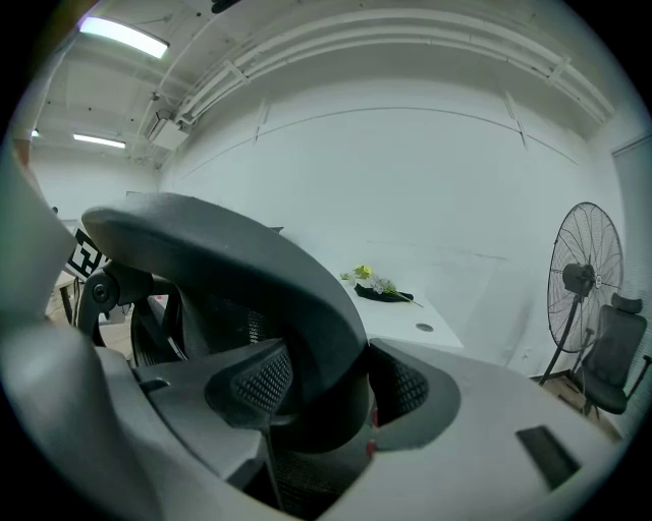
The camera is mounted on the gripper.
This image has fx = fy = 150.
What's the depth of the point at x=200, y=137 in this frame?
2117 mm
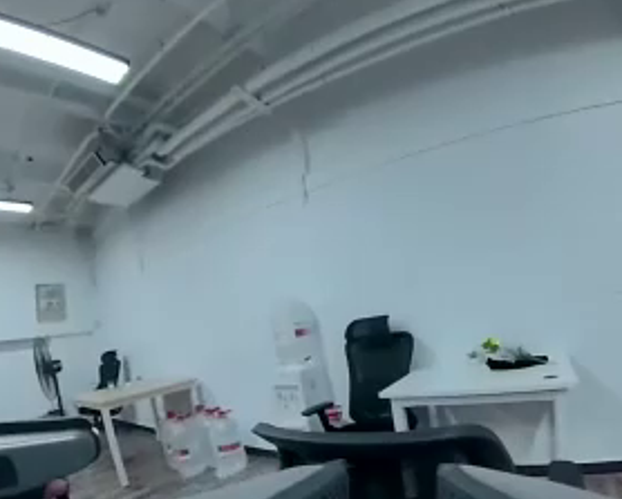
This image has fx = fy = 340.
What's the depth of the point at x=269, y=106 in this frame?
2853 mm
